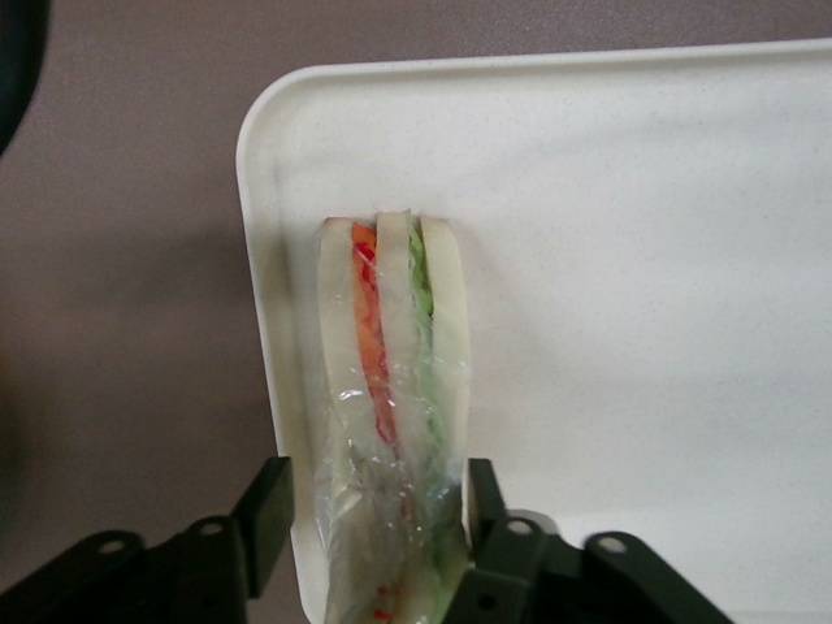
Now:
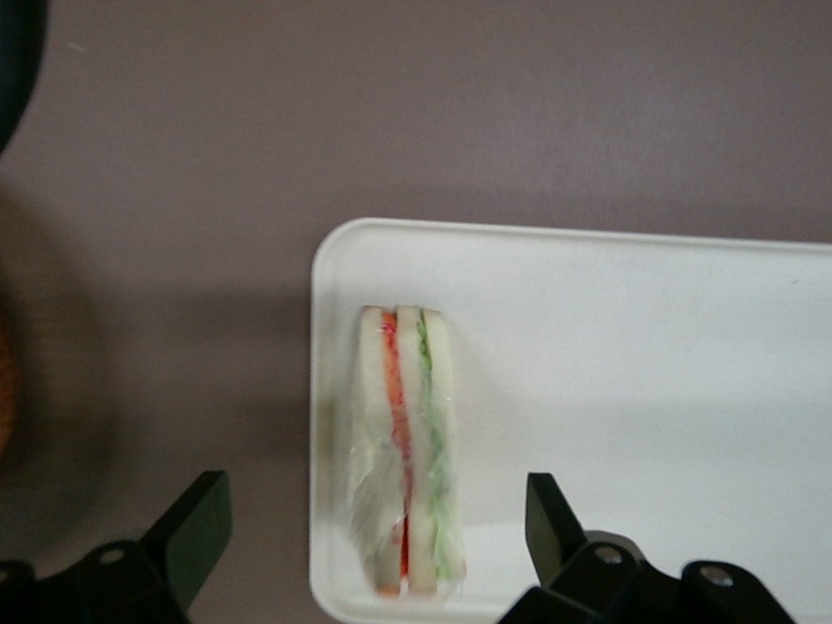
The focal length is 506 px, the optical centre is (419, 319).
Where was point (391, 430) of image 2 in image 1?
[372, 415]
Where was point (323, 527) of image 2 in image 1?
[307, 536]
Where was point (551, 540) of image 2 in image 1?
on the gripper
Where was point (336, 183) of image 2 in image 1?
[256, 16]
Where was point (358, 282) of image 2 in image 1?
[312, 182]
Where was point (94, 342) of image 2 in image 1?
out of view
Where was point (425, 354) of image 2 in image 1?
[424, 287]
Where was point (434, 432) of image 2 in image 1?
[442, 417]
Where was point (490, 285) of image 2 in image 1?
[524, 167]
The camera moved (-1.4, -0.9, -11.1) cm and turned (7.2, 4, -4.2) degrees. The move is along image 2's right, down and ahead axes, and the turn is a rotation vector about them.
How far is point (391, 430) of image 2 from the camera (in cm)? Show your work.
Same point in image 1: (372, 415)
Lens distortion: small
Without the rotation = (372, 415) rotated by (-7.2, -4, 4.2) degrees = (324, 479)
Disparity in x = 324 - 391 = -67 px
Pixels from centre = 324 - 419 = -95 px
Depth = (focal length * move right - pixels from centre * move ahead) / disparity = (506 * (-1.4) - (-95) * (-11.1)) / (-67) = (-708.4 - 1054.5) / (-67) = -1762.9 / (-67) = 26.3 cm
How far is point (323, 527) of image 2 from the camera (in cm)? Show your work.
Same point in image 1: (307, 536)
Lens distortion: small
Without the rotation = (307, 536) rotated by (-7.2, -4, 4.2) degrees = (241, 610)
Disparity in y = 610 - 527 = 83 px
Pixels from centre = 610 - 319 = 291 px
Depth = (focal length * move down - pixels from centre * move ahead) / disparity = (506 * (-0.9) - 291 * (-11.1)) / 83 = (-455.4 - (-3230.1)) / 83 = 2774.7 / 83 = 33.4 cm
